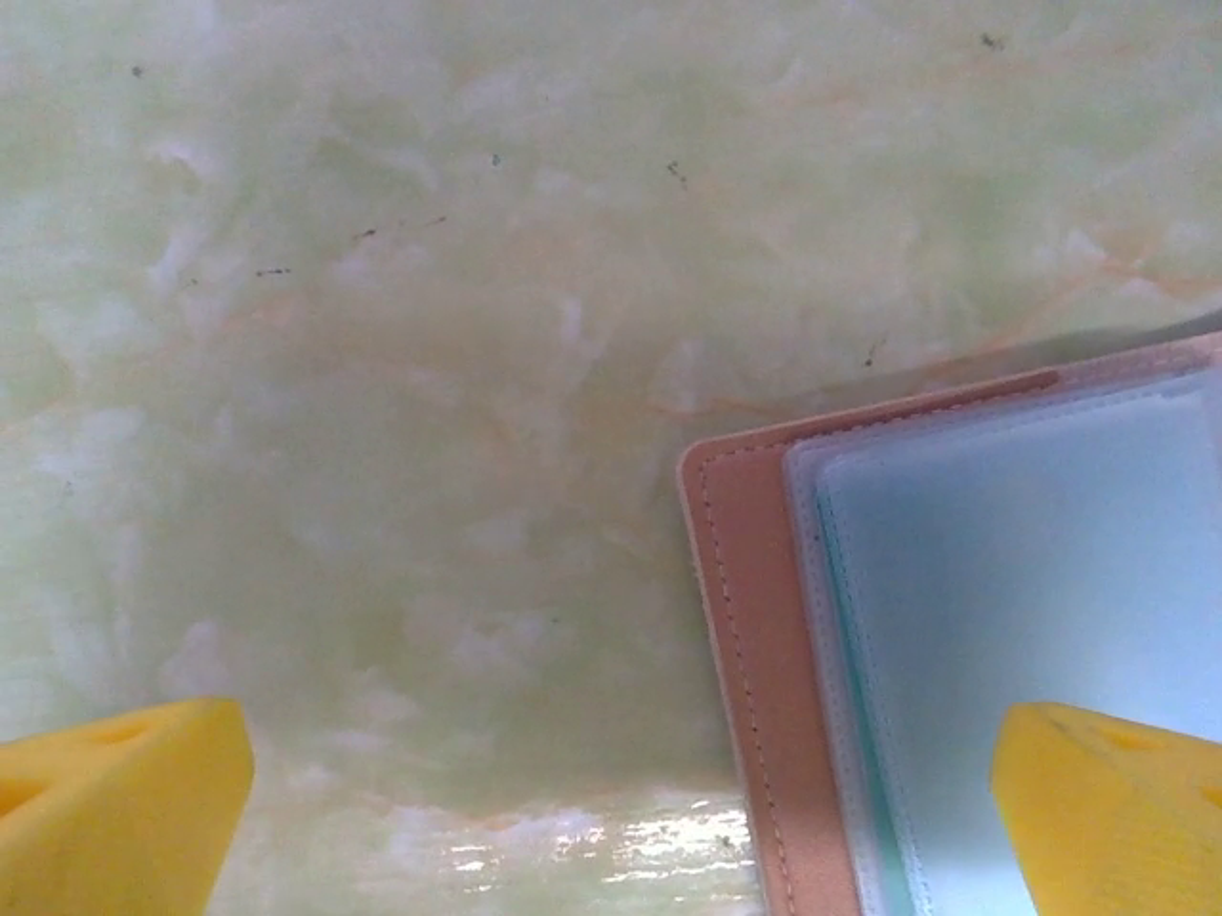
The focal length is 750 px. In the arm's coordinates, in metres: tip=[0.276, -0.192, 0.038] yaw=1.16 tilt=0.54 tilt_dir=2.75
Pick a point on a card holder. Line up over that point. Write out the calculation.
Card holder: pixel (1003, 552)
Where the gripper would land: (623, 647)
Gap right in the image ~ 0.058 m
Gap up in the image ~ 0.015 m
Image right, in the arm's axes = (cos(yaw), sin(yaw)) = (cos(1.16), sin(1.16)) = (0.399, 0.917)
Image up, in the arm's axes = (-sin(yaw), cos(yaw)) = (-0.917, 0.399)
Move = gap right * image right + gap up * image up = 0.058 * (0.399, 0.917) + 0.015 * (-0.917, 0.399) = (0.009, 0.059) m
Target = tip + move = (0.276, -0.192) + (0.009, 0.059) = (0.285, -0.133) m
Distance to move = sqrt(0.009**2 + 0.059**2) = 0.060 m
Already lined up (within 0.02 m)? 0.060 >= 0.02, so no
